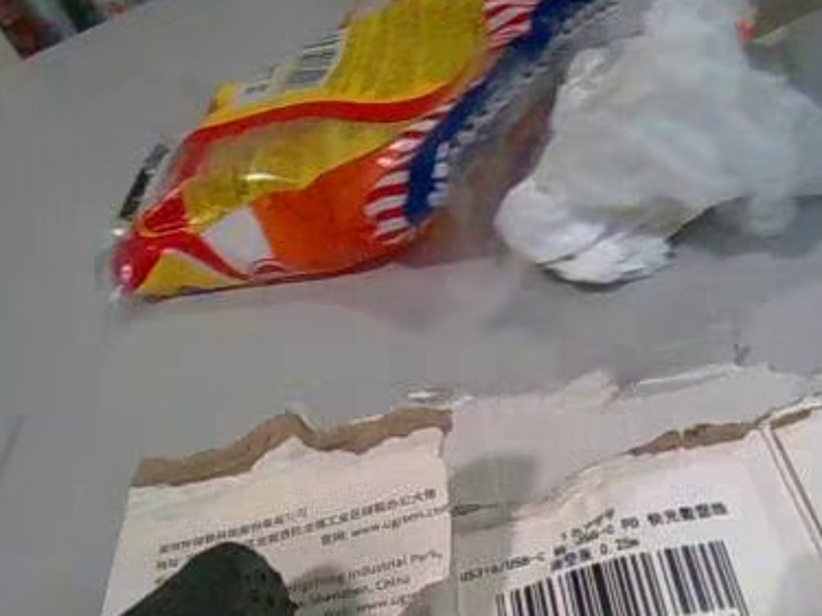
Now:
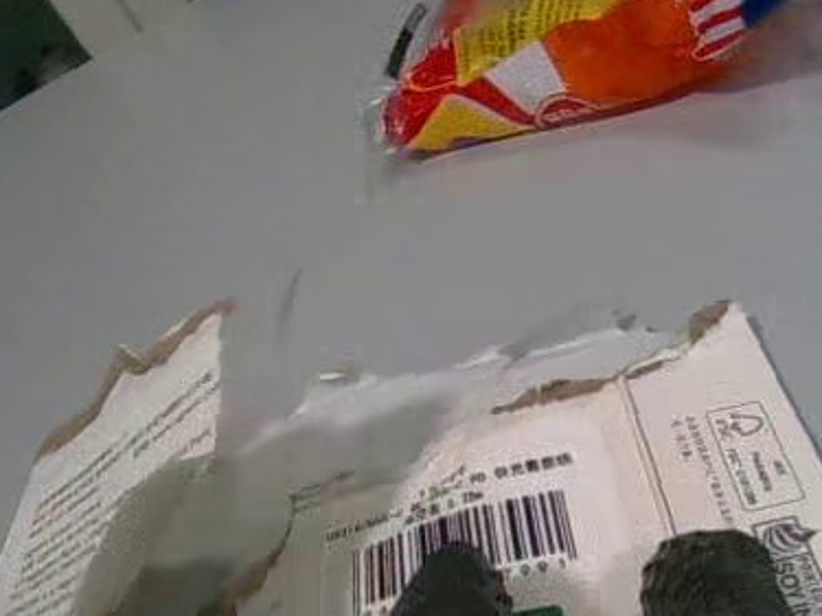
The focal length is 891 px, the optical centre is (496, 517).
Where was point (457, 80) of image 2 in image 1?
[187, 227]
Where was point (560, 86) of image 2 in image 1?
[267, 251]
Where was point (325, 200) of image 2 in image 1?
[58, 339]
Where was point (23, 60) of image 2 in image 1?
out of view
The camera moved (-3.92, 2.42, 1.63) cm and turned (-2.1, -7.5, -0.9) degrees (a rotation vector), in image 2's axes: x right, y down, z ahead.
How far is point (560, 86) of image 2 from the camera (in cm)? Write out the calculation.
In image 1: (267, 251)
Lens distortion: small
With the camera's turn undone = (267, 251) rotated by (2.1, 7.5, 0.9) degrees = (390, 219)
Parallax in x = 390 - 560 = -170 px
Pixels from centre = 390 - 496 = -106 px
Depth = (focal length * move right - pixels from centre * move ahead) / parallax = (891 * (-3.92) - (-106) * 1.63) / (-170) = (-3492.72 - (-172.78)) / (-170) = -3319.94 / (-170) = 19.5 cm
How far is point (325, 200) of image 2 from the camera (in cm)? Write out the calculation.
In image 1: (58, 339)
Lens distortion: small
With the camera's turn undone = (58, 339) rotated by (2.1, 7.5, 0.9) degrees = (195, 309)
Parallax in x = 195 - 325 = -130 px
Pixels from centre = 195 - 496 = -301 px
Depth = (focal length * move right - pixels from centre * move ahead) / parallax = (891 * (-3.92) - (-301) * 1.63) / (-130) = (-3492.72 - (-490.63)) / (-130) = -3002.09 / (-130) = 23.1 cm
